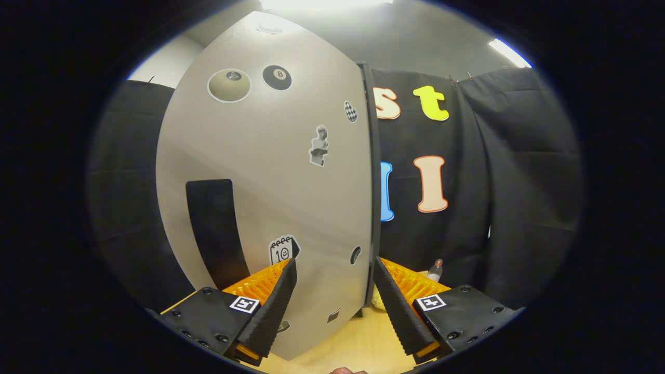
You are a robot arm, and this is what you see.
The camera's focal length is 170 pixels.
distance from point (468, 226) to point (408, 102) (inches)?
About 31.6 in.
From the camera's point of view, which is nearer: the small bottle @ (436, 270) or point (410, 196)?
Pretty sure it's the small bottle @ (436, 270).
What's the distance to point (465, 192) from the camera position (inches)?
It's 26.3 in away.
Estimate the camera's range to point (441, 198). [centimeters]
It's 70.7 cm away.
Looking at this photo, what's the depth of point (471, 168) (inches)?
About 25.5 in.
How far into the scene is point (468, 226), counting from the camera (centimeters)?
Around 66.4 cm.
